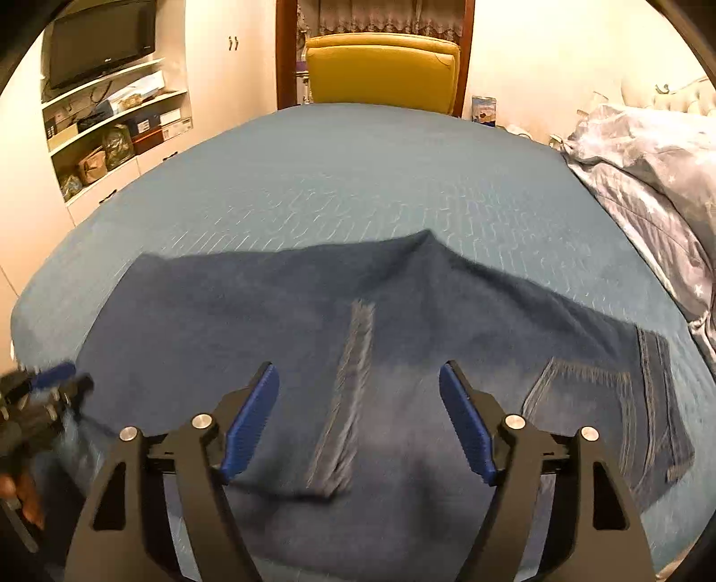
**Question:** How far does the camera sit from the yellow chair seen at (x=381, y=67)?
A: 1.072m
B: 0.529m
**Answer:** A

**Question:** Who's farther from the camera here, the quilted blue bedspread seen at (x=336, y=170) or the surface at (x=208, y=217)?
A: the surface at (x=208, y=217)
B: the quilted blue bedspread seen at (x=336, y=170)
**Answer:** B

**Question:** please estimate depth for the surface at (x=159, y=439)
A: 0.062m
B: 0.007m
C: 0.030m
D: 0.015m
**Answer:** A

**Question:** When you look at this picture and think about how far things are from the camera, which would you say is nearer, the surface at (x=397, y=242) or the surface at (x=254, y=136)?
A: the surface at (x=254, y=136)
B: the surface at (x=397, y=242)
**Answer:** B

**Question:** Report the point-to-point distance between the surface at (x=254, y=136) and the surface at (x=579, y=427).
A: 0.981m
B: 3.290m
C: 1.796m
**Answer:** A

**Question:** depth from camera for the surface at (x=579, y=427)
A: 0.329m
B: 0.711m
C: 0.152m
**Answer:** C

